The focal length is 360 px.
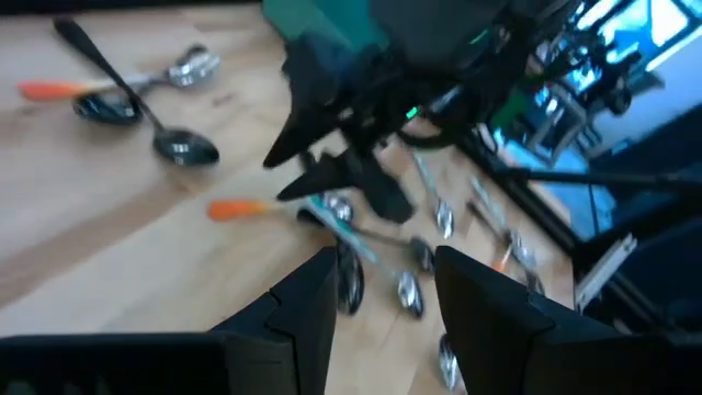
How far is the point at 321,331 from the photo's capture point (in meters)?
0.08

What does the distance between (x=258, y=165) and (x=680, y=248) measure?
329.9 cm

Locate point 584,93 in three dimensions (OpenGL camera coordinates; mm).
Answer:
(1192, 557, -1828)

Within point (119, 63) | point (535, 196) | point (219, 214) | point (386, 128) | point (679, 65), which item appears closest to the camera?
point (386, 128)

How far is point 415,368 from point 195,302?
21.2 cm

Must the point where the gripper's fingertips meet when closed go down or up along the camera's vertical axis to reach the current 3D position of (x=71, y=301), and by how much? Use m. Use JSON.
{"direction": "down", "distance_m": 0.045}

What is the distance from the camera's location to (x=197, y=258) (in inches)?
11.20

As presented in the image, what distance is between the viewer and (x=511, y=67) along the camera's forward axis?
0.26 metres

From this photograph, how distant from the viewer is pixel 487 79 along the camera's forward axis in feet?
0.88

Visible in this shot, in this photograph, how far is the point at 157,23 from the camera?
407 millimetres

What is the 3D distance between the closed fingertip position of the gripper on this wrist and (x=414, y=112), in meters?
0.20

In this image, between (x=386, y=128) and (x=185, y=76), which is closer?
(x=386, y=128)

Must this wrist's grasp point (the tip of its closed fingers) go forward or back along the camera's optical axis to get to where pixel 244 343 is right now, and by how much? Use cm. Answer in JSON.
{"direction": "back", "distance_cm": 7.3}

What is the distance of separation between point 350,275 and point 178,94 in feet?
0.84

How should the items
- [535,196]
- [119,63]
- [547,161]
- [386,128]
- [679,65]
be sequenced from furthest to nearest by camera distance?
[679,65] → [547,161] → [535,196] → [119,63] → [386,128]

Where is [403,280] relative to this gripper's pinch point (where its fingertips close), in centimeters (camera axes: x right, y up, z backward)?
(4.2, -6.7, -27.5)

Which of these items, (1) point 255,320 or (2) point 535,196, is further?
(2) point 535,196

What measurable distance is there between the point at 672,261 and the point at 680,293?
0.745ft

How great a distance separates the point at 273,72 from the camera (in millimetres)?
480

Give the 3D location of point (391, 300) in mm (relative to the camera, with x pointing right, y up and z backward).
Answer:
(38, -104, -374)

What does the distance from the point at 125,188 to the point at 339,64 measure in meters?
0.20

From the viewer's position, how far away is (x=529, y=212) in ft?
2.23

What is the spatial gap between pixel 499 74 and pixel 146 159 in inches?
11.76

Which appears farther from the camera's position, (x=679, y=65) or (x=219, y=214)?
(x=679, y=65)

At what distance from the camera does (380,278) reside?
381mm

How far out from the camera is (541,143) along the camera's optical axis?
2.18 m

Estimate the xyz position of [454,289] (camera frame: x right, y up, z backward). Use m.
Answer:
(0.025, -0.022, -0.089)
